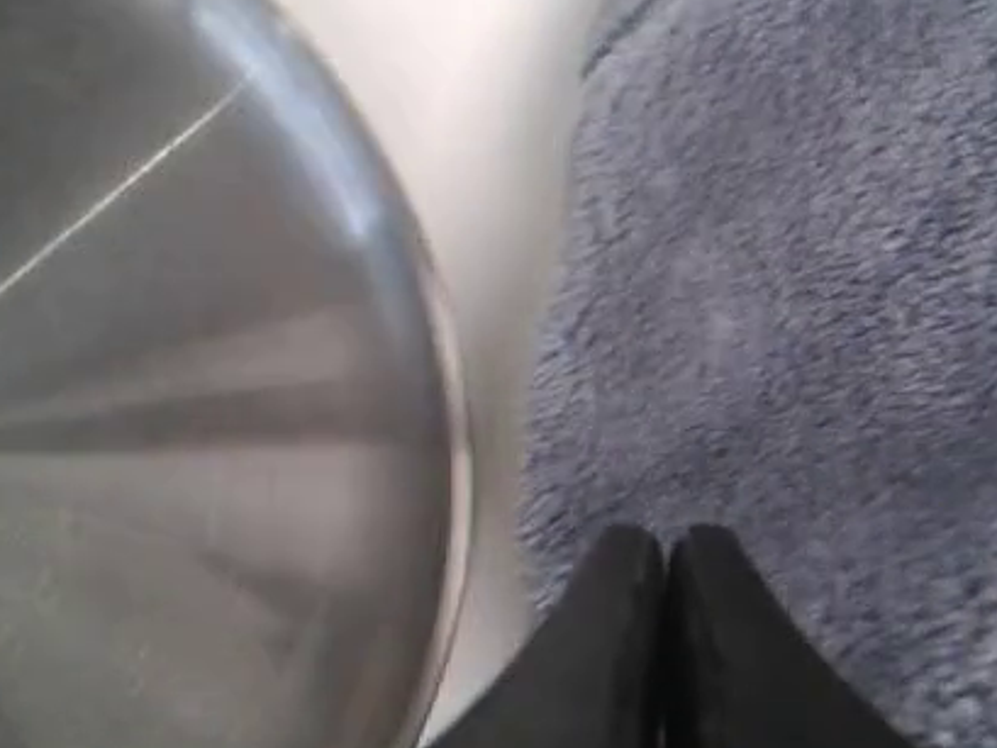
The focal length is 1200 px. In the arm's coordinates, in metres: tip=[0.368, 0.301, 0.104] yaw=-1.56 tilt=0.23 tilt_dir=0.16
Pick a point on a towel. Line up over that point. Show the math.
Towel: at (995, 291)
Going straight down, the gripper lands at: (665, 496)
Error right in the image ≈ 0.047 m
Error up in the image ≈ 0.034 m
Image right, in the arm's axes = (cos(yaw), sin(yaw)) = (cos(-1.56), sin(-1.56)) = (0.011, -1.000)
Image up, in the arm's axes = (-sin(yaw), cos(yaw)) = (1.000, 0.011)
Move = error right * image right + error up * image up = 0.047 * (0.011, -1.000) + 0.034 * (1.000, 0.011) = (0.035, -0.047) m
New position = tip + move = (0.368, 0.301) + (0.035, -0.047) = (0.403, 0.254) m
Length of the move = sqrt(0.035^2 + (-0.047)^2) = 0.059 m
Already lined up (within 0.02 m)? 0.059 >= 0.02, so no
